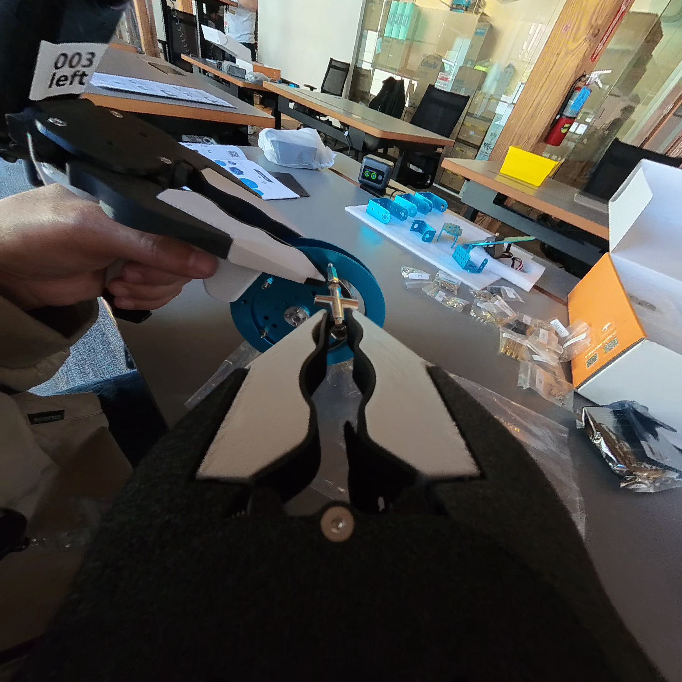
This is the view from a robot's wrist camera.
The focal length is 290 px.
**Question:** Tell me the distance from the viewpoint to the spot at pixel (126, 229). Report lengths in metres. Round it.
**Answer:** ~0.16 m.

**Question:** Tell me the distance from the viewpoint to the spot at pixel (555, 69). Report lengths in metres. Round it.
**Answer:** ~1.87 m.

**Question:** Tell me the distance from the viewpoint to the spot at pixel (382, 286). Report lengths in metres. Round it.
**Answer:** ~0.40 m.

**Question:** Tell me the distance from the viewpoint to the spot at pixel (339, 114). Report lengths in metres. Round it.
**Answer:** ~1.63 m.

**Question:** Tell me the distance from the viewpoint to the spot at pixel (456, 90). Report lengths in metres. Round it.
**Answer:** ~3.67 m.

